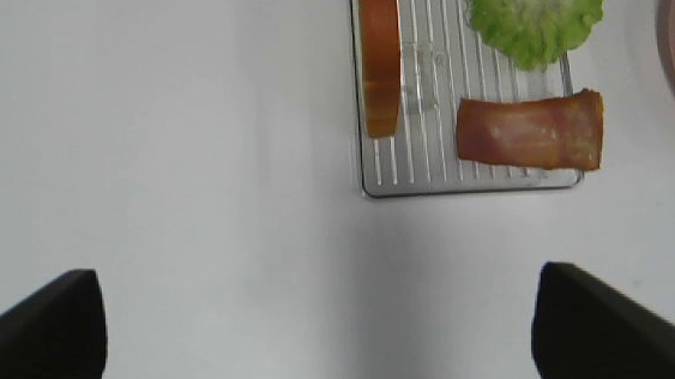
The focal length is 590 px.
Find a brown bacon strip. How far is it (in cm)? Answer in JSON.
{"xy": [550, 133], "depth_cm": 37.7}
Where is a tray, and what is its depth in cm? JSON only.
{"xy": [446, 64], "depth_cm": 41.6}
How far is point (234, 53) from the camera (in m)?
0.414
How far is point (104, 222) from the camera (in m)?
0.390
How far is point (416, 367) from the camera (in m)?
0.378
